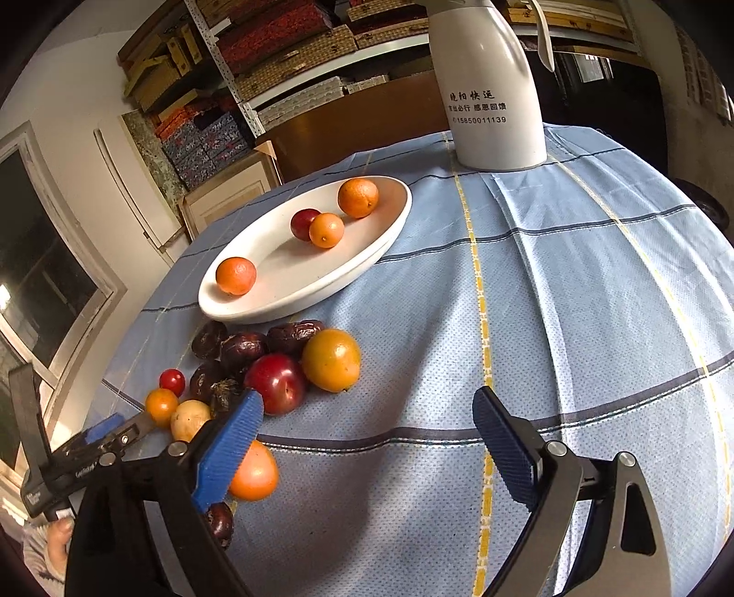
Between the white jug located at (486, 92) and the spot at (312, 413), the more distant from the lens is the white jug located at (486, 92).
Measured point to point, the spot at (527, 171) and the spot at (436, 414) are 32.7 centimeters apart.
Comparing the fruit located at (330, 361) and the spot at (192, 123), the smaller distance from the camera belongs to the fruit located at (330, 361).
distance from the fruit located at (330, 361) to the white jug located at (486, 92) is roughly 34.0 centimeters
